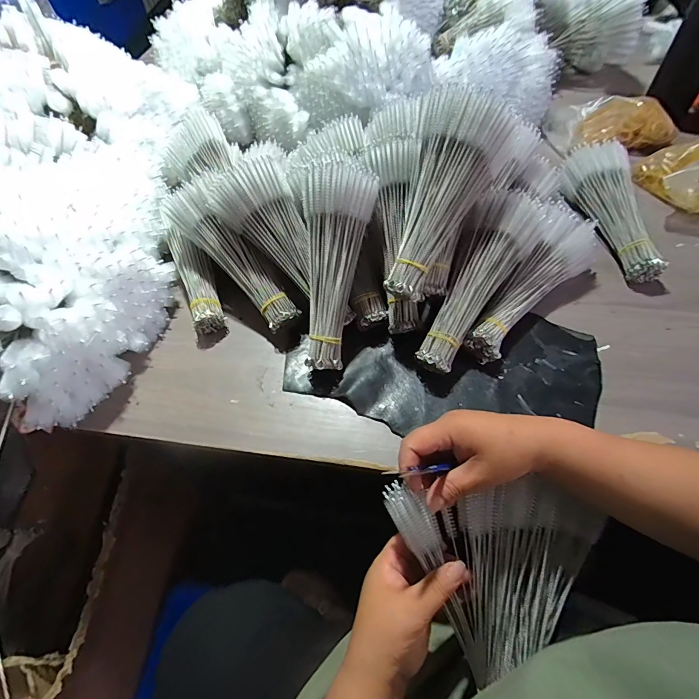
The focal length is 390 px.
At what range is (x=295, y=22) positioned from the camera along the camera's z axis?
67.8cm

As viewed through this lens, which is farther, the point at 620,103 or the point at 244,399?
the point at 620,103

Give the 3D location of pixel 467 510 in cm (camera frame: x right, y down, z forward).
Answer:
(10.5, 14.3, 34.6)

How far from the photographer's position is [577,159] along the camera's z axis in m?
0.592

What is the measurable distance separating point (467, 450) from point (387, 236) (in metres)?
0.282

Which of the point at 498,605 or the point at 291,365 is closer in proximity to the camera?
the point at 498,605

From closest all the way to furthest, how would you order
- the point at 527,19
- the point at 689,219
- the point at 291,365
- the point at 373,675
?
the point at 373,675 < the point at 291,365 < the point at 689,219 < the point at 527,19

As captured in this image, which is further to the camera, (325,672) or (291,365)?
(291,365)

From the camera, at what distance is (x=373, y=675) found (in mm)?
302

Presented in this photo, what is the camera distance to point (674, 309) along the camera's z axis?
19.81 inches

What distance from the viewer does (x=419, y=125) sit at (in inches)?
17.69

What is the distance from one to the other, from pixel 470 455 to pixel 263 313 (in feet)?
1.047

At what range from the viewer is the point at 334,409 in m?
0.465

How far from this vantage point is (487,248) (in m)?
0.464

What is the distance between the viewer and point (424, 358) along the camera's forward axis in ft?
1.483

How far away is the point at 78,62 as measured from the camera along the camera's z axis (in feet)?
2.001

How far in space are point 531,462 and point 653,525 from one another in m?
0.123

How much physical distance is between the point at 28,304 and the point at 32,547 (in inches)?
24.21

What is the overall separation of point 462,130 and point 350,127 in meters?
0.207

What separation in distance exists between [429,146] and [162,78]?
0.703 m

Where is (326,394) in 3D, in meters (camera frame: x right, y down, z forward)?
(-0.029, 0.055, 0.477)

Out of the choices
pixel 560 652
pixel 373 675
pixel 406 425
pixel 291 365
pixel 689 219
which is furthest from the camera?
pixel 689 219

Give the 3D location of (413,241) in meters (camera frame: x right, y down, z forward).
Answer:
(0.074, -0.125, 0.448)
